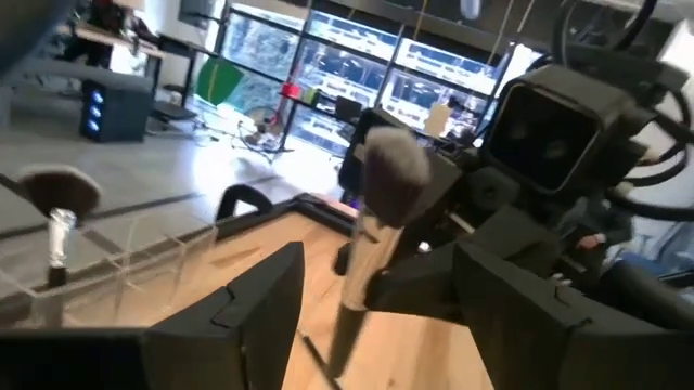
Q1. What depth does the camera see the brush at (60, 217) at in cm? Digits only.
A1. 28.4

Q2. Sideways move to line up with the brush at (60, 217), please. Use cm.
A2. 24.7 left

